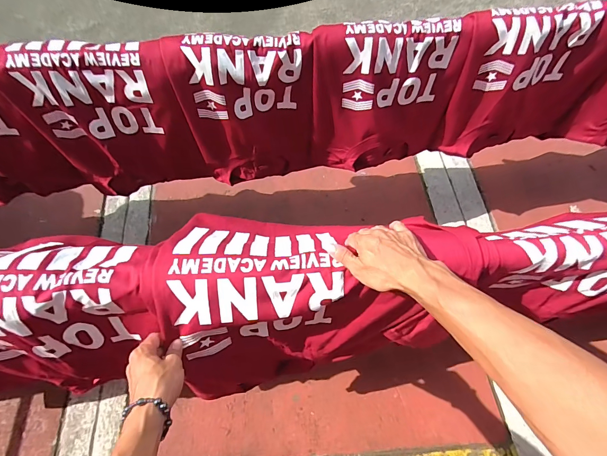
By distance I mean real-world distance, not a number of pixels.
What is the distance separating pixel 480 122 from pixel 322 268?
24.16 inches

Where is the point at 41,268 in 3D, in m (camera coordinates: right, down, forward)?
(-0.361, 0.055, 0.441)

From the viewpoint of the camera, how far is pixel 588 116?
827 millimetres

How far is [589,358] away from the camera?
0.796 feet

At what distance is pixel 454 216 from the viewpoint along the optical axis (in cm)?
115.6

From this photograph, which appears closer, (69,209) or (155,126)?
(155,126)

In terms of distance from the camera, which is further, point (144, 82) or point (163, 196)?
point (163, 196)

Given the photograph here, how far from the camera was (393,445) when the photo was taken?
0.88 meters

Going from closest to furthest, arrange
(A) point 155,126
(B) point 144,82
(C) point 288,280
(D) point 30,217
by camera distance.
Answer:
(C) point 288,280
(B) point 144,82
(A) point 155,126
(D) point 30,217

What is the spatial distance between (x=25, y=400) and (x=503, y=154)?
180.2 centimetres

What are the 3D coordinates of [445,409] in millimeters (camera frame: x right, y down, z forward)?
(392, 500, 905)

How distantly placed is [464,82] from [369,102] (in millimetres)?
215

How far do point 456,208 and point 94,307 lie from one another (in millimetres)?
1123

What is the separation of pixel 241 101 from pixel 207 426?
85.6 cm

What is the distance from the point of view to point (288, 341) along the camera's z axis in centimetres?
55.0

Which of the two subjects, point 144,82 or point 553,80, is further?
point 553,80

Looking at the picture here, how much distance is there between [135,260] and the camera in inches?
18.45

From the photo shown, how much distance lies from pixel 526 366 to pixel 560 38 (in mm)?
724

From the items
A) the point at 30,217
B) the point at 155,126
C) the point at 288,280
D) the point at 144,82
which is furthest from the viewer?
the point at 30,217

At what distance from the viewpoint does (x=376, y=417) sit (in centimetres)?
90.9

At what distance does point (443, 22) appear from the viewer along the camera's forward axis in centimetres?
63.4

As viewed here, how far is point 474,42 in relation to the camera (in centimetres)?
64.4

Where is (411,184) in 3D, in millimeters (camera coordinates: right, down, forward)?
(393, -157, 1181)
